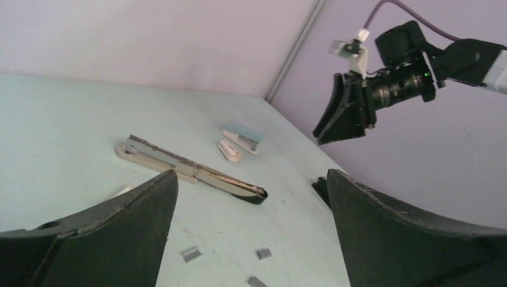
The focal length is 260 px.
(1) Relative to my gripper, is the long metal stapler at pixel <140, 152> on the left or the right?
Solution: left
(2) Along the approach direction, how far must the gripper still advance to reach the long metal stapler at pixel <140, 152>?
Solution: 19.9 cm
